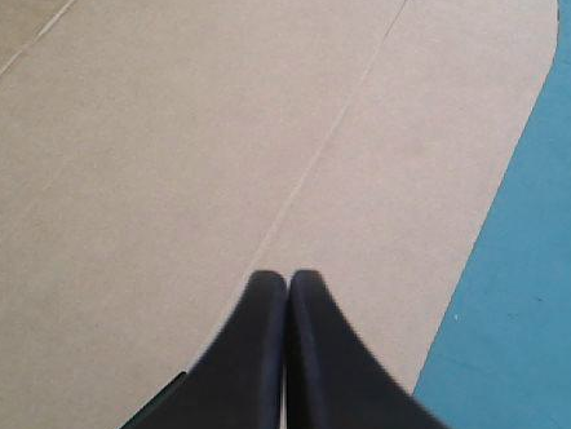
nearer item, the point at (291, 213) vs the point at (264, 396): the point at (264, 396)
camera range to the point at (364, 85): 390mm
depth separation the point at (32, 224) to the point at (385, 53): 58mm
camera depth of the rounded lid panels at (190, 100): 376mm
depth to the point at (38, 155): 355mm
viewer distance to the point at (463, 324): 345mm
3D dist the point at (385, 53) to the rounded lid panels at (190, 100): 128mm
